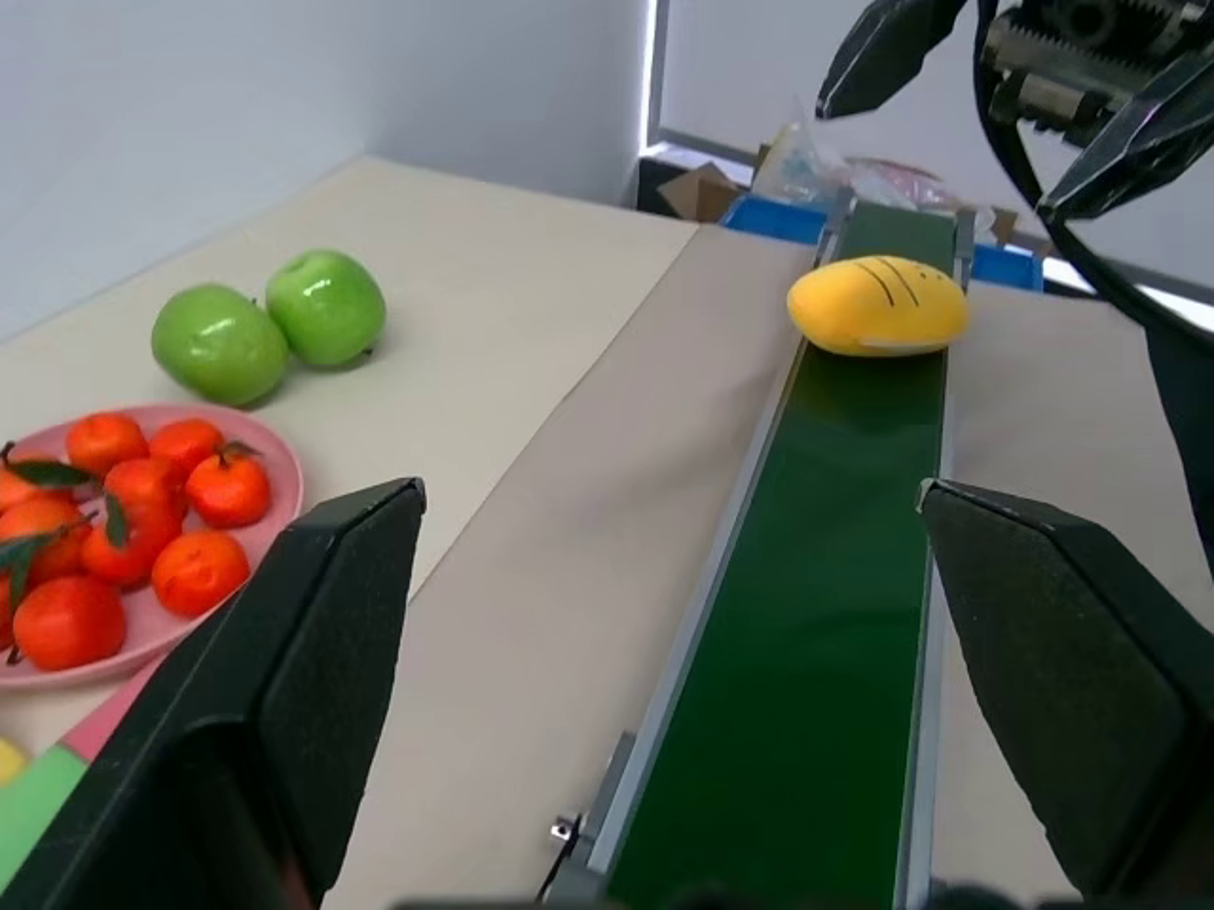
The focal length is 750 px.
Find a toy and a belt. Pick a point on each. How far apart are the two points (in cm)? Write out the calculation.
Toy: at (877, 306), depth ~ 39.7 cm
Belt: at (816, 647), depth ~ 26.9 cm
Difference across the image ~ 16.4 cm
Depth difference = 39.7 - 26.9 = 12.8 cm
Total distance = sqrt(difference across the image**2 + depth difference**2) = sqrt(16.4**2 + 12.8**2) = 20.8 cm
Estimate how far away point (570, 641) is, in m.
0.352
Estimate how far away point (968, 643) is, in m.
0.093
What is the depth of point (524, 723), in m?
0.319
